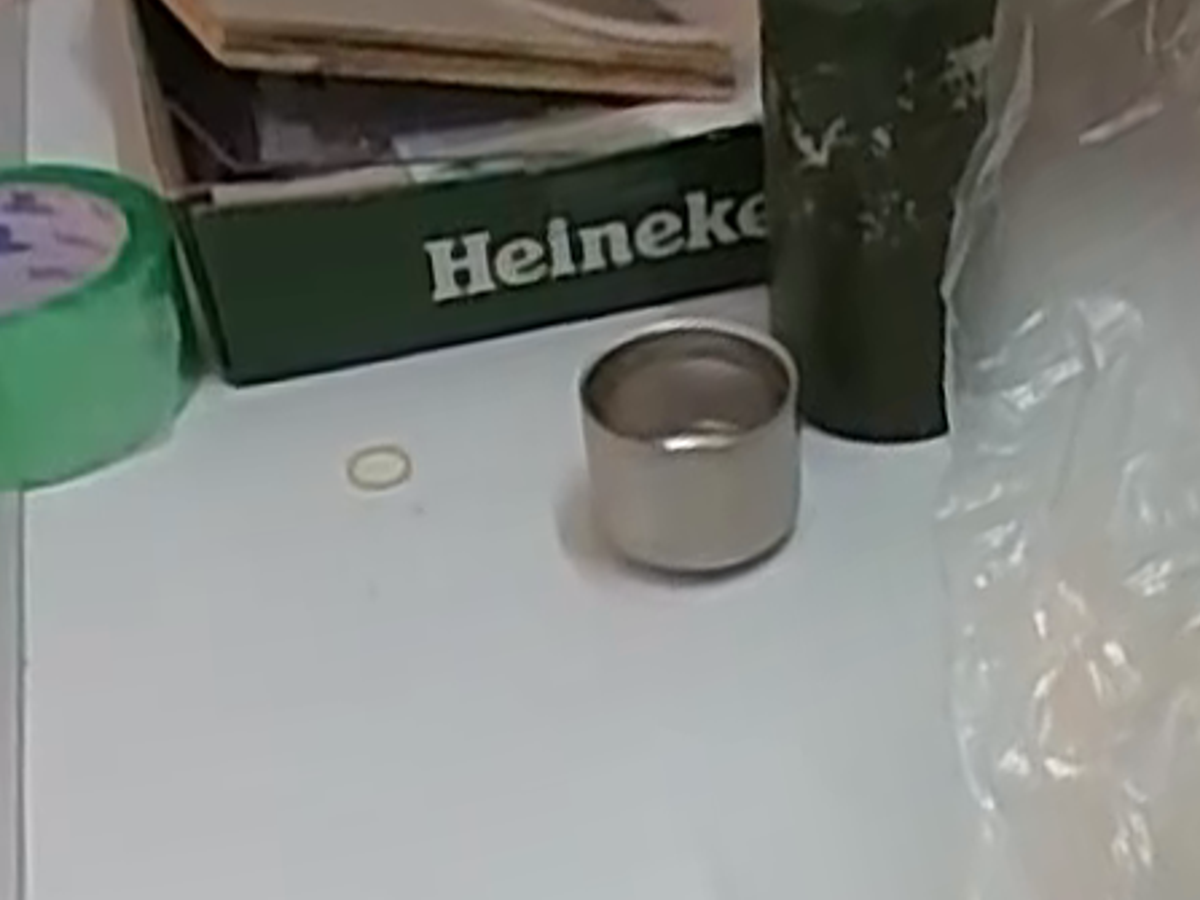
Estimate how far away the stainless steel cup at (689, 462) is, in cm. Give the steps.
Opposite edges: (689, 318), (689, 576)
Physical span ≈ 7.4 cm
Span in pixels = 576 − 318 = 258 px
Focal length ≈ 1920 px
Depth = focal length × physical span / span in pixels = 1920 × 7.4 / 258 = 55.1 cm
